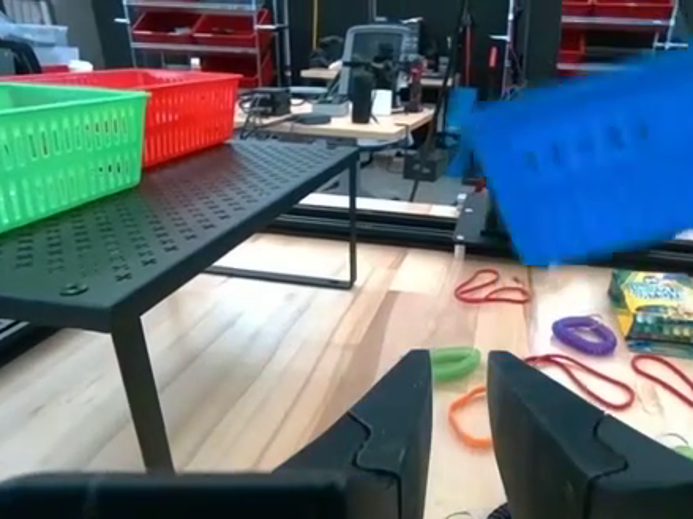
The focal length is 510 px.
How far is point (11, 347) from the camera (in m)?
0.384
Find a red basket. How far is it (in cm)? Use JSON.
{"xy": [191, 103], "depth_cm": 38.3}
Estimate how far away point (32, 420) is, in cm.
32.6
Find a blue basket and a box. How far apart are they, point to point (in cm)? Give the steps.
Blue basket: pixel (643, 152), depth ~ 16.7 cm
Box: pixel (668, 321), depth ~ 43.0 cm
Gap in the image plane ~ 15.7 cm
Depth gap = 43.0 - 16.7 = 26.3 cm
Straight-line distance = sqrt(gap in the image plane**2 + depth gap**2) = sqrt(15.7**2 + 26.3**2) = 30.6 cm
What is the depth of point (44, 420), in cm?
32.6
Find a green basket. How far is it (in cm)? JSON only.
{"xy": [22, 150], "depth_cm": 24.7}
